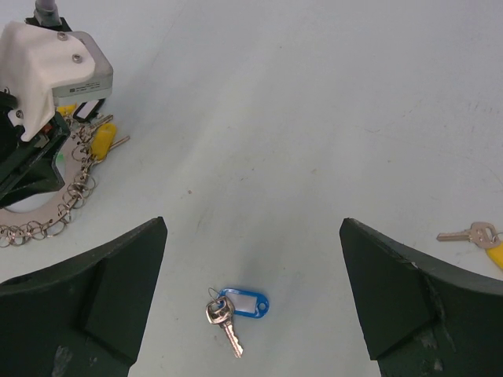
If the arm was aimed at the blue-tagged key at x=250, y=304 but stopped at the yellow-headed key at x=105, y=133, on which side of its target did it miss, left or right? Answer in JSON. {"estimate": "left"}
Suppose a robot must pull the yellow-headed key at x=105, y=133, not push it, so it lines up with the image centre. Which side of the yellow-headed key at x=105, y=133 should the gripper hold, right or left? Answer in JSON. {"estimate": "right"}
